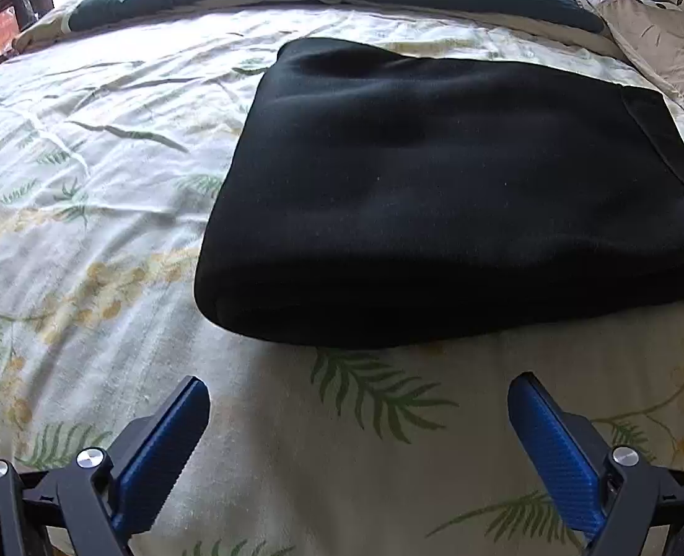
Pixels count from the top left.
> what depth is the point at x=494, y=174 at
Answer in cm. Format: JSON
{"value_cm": 13.3}
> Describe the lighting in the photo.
Daylight, brighter at upper left and dimmer in the foreground
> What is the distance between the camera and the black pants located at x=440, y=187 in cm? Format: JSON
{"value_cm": 12.4}
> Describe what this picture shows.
A folded black garment or cloth lies on a bed with a leafy, floral-print sheet, with two blue-padded gripper fingers in the foreground.
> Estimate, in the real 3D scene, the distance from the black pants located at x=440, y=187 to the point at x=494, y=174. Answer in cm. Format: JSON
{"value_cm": 2.7}
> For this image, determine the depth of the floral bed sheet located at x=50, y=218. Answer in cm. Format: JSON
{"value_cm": 17.8}
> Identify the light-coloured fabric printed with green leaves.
A bed sheet
